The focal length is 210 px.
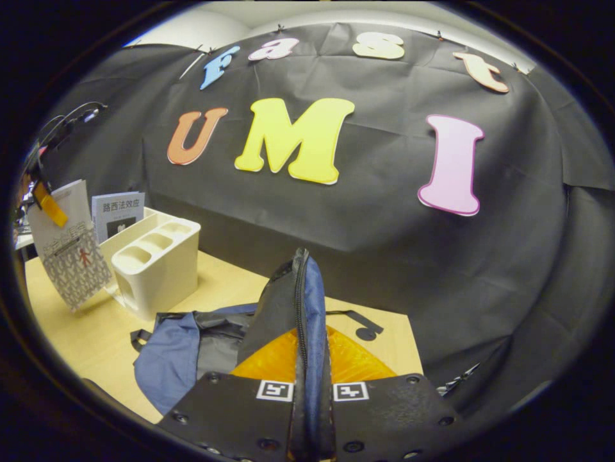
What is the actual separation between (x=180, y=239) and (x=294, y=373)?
1.398 ft

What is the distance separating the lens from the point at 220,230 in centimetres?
68.0

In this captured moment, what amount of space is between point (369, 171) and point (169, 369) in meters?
0.629

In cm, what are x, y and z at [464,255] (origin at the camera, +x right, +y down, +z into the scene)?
(39.2, 5.9, 42.0)

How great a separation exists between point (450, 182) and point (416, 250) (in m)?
0.211

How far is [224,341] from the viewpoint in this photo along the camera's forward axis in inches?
12.00

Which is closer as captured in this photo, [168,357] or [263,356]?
[263,356]

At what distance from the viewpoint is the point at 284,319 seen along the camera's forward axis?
0.440ft

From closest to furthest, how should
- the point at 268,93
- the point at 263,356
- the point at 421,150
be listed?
1. the point at 263,356
2. the point at 421,150
3. the point at 268,93

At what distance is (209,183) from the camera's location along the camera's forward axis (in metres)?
0.684

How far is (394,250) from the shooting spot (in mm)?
495

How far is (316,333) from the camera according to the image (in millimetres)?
109

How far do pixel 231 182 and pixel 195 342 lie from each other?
1.798ft

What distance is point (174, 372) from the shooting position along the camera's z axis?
0.198 metres

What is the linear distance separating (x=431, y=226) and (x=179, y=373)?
2.013 feet

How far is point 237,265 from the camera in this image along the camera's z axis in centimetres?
68.7

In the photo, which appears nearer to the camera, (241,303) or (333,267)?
(241,303)

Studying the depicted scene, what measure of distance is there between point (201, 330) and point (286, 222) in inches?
15.27

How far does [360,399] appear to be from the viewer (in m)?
0.048

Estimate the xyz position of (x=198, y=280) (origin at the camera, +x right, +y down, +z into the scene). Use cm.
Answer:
(-31.8, 15.4, 54.1)

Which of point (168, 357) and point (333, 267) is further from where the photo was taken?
point (333, 267)

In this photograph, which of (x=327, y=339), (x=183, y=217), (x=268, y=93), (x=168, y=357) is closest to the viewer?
(x=327, y=339)

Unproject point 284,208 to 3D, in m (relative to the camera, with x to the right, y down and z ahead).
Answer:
(-0.063, -0.072, 0.591)
